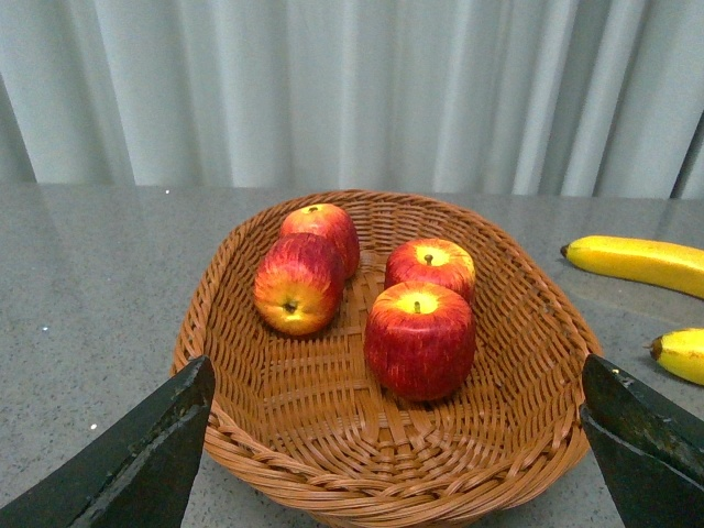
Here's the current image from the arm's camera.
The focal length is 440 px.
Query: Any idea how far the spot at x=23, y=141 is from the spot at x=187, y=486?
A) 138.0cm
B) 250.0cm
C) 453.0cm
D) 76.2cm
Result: D) 76.2cm
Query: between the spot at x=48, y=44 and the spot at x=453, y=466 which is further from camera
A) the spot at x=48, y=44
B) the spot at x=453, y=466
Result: A) the spot at x=48, y=44
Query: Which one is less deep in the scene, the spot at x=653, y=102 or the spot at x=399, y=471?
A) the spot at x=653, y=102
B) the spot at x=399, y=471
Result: B) the spot at x=399, y=471
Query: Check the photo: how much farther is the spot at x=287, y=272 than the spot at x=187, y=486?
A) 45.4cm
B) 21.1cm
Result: B) 21.1cm
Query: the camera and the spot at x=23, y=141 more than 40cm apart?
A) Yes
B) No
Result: A) Yes
